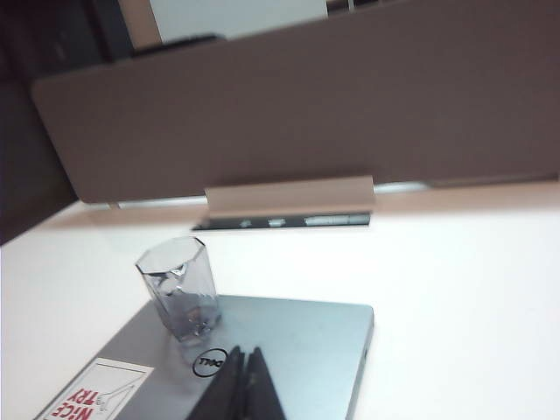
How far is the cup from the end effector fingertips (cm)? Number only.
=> 35.6
